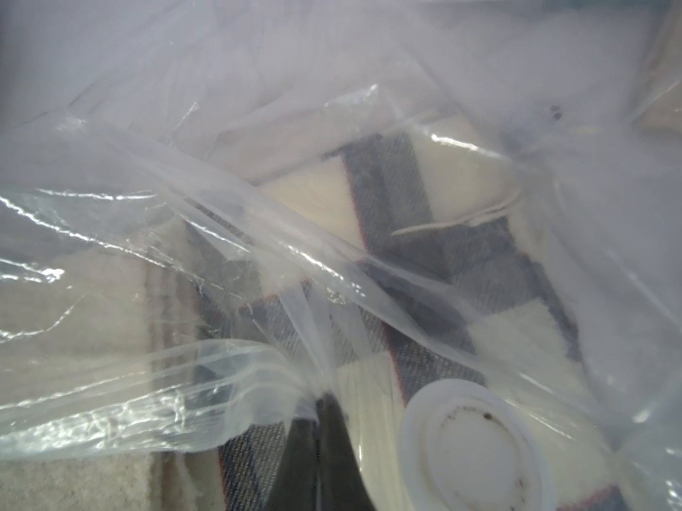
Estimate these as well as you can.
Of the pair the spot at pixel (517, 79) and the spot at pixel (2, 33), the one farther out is the spot at pixel (2, 33).
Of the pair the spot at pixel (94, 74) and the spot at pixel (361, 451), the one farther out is the spot at pixel (94, 74).
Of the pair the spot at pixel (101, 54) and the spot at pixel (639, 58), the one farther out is the spot at pixel (101, 54).
